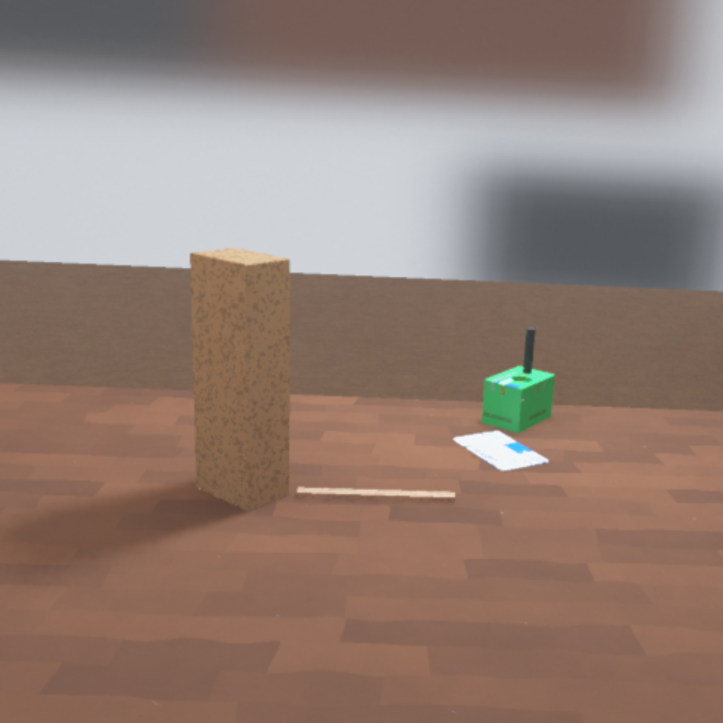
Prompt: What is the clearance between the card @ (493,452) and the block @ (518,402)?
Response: Roughly 12 millimetres.

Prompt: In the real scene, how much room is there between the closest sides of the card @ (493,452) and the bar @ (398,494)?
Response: Roughly 76 millimetres.

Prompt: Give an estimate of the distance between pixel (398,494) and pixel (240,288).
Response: Roughly 214 millimetres.

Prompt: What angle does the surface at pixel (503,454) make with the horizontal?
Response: Roughly 0 deg.

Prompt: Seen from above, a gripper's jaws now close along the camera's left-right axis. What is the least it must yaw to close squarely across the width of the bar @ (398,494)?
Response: Roughly 88 deg.

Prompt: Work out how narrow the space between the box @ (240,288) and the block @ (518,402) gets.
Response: Roughly 260 millimetres.

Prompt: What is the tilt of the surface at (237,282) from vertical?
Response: Roughly 0 deg.

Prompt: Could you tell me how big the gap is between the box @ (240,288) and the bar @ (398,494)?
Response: Roughly 7 millimetres.

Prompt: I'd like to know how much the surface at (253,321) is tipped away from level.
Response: Roughly 90 deg.

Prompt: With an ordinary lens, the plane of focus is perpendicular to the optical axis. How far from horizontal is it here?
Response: Roughly 74 deg.

